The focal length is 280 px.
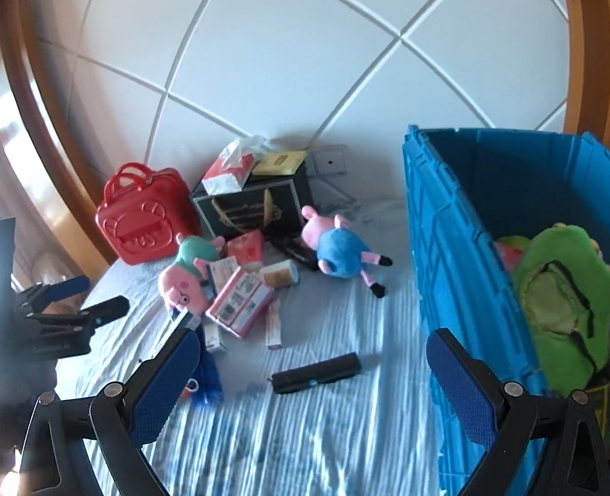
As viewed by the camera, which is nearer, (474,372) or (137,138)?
(474,372)

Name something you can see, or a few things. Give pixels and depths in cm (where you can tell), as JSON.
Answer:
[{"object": "green plush", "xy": [561, 297]}, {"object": "green-bodied pig plush", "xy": [187, 277], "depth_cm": 56.9}, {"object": "black bar", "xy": [317, 374], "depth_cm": 42.0}, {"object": "blue-bodied pig plush", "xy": [342, 250], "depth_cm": 52.3}, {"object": "blue crate", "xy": [449, 230], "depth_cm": 22.6}]

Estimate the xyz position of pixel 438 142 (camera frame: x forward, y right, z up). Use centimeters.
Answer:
(37.9, 21.0, 16.7)

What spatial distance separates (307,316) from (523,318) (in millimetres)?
437

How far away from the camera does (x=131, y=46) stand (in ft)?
1.616

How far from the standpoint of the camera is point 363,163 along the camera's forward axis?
0.682 m

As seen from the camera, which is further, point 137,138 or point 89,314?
point 137,138

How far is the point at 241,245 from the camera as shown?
65.9 cm

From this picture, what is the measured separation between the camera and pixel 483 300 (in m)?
0.166

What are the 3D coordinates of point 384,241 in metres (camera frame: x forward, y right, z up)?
(0.631, 0.185, 0.015)

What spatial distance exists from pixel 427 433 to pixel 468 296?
0.291m

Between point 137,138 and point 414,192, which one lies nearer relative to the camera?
point 414,192

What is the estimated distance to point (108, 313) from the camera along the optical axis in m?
0.178

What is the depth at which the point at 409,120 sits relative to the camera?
58.0cm

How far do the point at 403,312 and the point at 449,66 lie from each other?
1.804 ft

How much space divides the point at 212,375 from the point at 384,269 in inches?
16.09

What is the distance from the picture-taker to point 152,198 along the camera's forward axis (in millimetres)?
640

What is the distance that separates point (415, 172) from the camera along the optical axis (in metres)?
0.324
